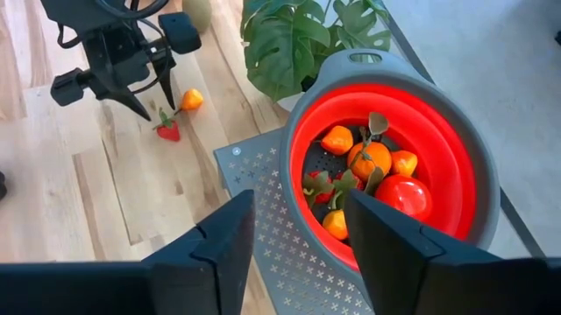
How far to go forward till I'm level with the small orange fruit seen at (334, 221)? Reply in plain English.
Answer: Only counting the approach direction, the small orange fruit seen at (334, 221) is forward of the fingertip plane by 134 millimetres.
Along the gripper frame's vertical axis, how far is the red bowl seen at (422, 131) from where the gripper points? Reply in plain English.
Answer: The gripper's vertical error to the red bowl seen at (422, 131), expressed in its own frame, is 26 millimetres down.
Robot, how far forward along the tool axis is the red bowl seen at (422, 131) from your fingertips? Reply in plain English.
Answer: Projected onto the approach axis, the distance from the fingertips to the red bowl seen at (422, 131) comes to 196 millimetres.
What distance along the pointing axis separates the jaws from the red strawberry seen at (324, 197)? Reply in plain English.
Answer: The axial distance from the jaws to the red strawberry seen at (324, 197) is 150 millimetres.
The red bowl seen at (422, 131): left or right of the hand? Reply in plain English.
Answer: For alignment with the red bowl seen at (422, 131), the direction of travel is right.
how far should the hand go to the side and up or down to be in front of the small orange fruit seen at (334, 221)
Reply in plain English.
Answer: Along its own axes, the gripper should go toward the small orange fruit seen at (334, 221) by 41 millimetres right and 96 millimetres down.
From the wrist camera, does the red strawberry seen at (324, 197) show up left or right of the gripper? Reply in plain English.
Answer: The red strawberry seen at (324, 197) lies to the gripper's right.
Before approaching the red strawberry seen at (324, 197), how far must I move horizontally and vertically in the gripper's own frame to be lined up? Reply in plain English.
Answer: The in-plane displacement from the gripper axis to the red strawberry seen at (324, 197) amounts to 33 millimetres right and 79 millimetres down.
